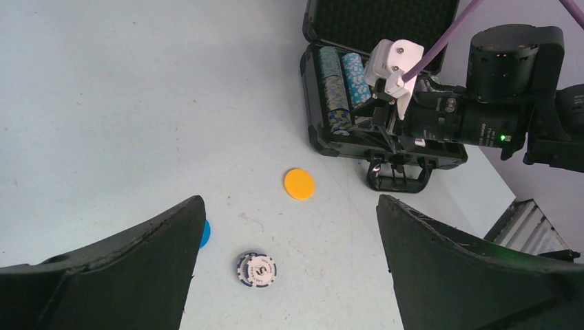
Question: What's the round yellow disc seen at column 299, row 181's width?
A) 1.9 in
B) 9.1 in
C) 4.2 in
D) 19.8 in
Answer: A

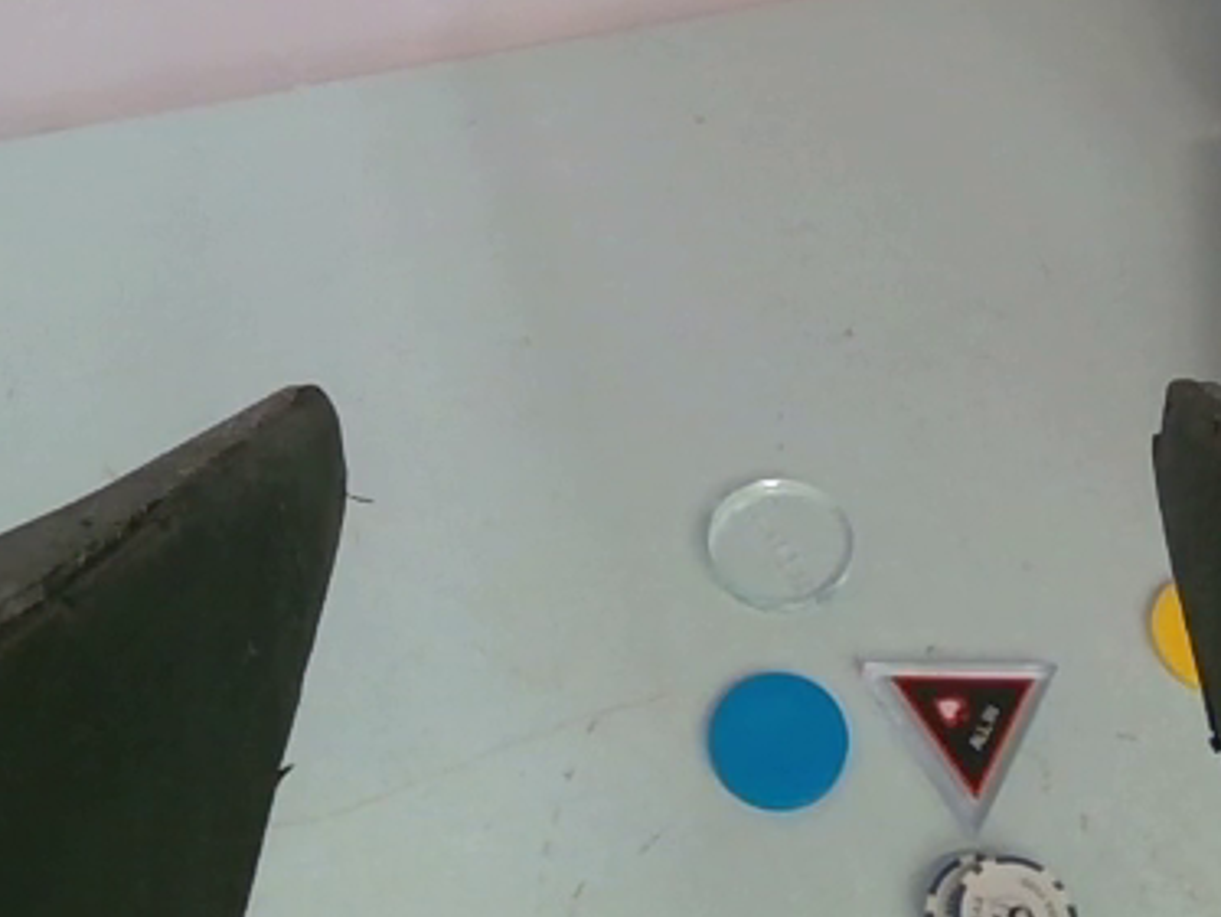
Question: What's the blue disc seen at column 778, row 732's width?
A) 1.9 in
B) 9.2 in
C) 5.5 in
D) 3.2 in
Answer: A

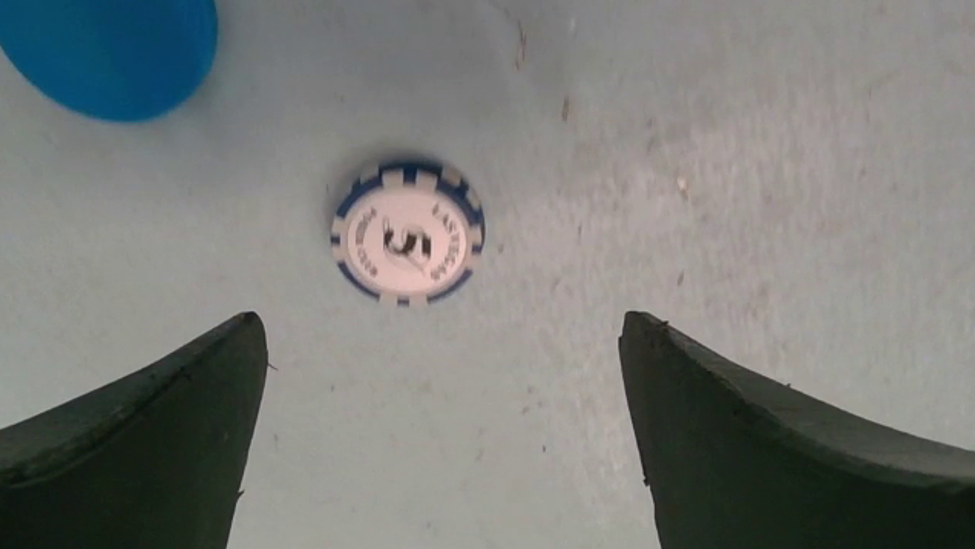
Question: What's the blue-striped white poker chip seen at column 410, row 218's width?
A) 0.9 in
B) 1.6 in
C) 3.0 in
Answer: B

